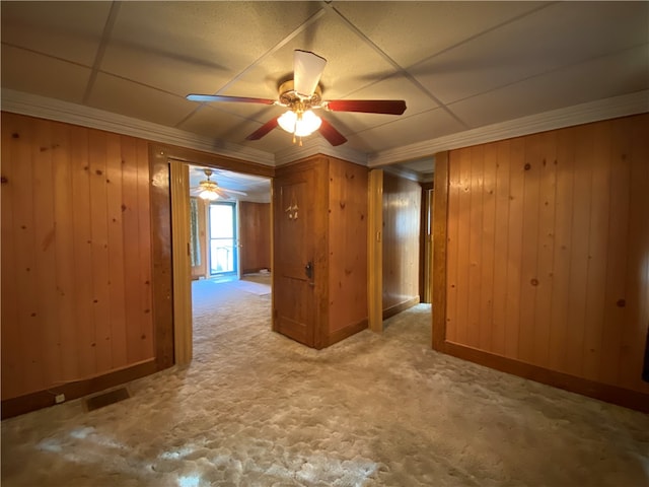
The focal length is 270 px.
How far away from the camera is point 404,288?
450 cm

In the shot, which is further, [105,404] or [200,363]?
[200,363]

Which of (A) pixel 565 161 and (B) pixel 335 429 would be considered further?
(A) pixel 565 161

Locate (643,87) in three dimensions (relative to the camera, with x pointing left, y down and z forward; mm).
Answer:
(-2108, -1029, 1807)

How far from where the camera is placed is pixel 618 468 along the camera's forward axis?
1492mm

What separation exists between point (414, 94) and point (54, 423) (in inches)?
131

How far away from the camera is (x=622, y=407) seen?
200 cm

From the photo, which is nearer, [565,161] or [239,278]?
[565,161]

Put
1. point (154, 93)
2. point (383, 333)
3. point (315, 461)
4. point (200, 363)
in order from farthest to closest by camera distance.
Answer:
1. point (383, 333)
2. point (200, 363)
3. point (154, 93)
4. point (315, 461)

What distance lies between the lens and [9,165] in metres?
1.85

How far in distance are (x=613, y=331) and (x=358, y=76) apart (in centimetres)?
260

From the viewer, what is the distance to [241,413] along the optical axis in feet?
6.38

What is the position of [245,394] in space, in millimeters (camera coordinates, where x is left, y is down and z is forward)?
(626, 1200, 2178)

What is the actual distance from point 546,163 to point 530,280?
99cm

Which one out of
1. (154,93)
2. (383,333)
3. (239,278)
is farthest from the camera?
(239,278)

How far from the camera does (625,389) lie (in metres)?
2.01

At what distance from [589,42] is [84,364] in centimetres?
384

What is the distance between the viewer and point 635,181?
1.95 metres

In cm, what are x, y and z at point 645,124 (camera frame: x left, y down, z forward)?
(-224, -83, 191)

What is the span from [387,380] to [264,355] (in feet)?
4.17

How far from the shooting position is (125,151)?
2299 mm

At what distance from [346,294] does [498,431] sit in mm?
1842

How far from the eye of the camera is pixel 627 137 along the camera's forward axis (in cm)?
197
